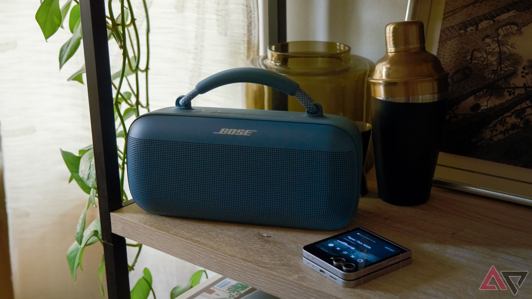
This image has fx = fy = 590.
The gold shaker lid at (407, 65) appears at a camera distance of 26.3 in.
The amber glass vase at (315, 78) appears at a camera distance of 30.7 in.
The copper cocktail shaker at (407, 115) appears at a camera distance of 26.6 in.
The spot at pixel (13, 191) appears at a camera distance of 37.6 in.
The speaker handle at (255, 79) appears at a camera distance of 26.6 in.
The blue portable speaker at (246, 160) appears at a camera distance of 25.8 in.
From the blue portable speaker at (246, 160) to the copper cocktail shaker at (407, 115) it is 7.6 in.
